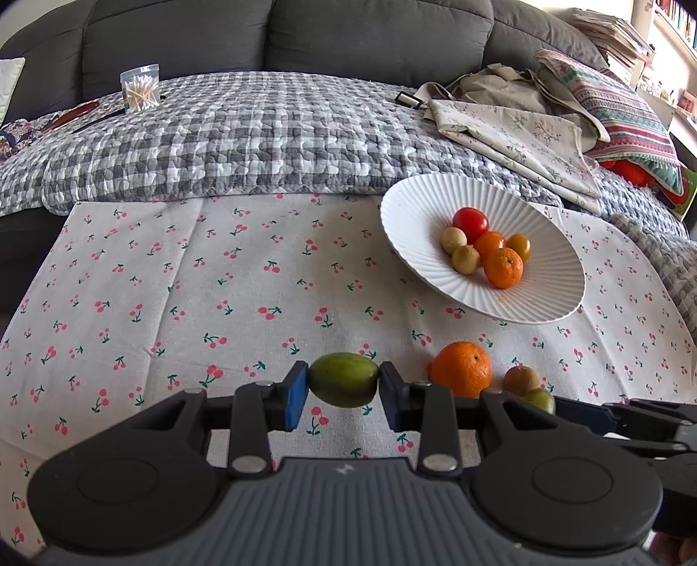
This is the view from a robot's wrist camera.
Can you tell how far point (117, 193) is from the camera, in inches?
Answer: 12.4 in or so.
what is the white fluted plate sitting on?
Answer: the cherry-print cloth
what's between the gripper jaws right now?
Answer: a green oval fruit
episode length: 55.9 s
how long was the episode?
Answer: 55.9 s
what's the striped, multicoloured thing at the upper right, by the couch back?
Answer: It's a cushion with colourful stripes.
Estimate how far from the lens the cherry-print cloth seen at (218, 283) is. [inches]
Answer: 10.3 in, roughly.
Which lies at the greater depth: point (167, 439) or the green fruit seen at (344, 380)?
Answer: My answer is the green fruit seen at (344, 380).
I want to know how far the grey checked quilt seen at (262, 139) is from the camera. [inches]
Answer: Close to 13.6 in.
